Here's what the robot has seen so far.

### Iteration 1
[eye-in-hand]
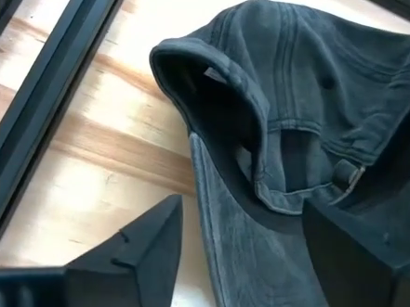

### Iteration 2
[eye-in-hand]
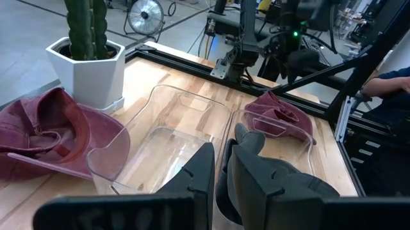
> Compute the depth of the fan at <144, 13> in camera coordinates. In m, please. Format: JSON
{"result_m": 2.865}
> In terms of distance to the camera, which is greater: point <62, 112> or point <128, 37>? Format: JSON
{"result": "point <128, 37>"}
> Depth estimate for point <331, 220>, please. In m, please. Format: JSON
{"result_m": 0.037}
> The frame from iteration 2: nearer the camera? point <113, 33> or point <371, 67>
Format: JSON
{"result": "point <371, 67>"}
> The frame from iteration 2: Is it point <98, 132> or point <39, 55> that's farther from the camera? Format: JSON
{"result": "point <39, 55>"}
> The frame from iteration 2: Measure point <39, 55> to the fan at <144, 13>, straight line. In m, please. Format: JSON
{"result_m": 1.381}
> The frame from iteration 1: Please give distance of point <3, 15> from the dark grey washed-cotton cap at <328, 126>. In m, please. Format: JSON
{"result_m": 0.228}
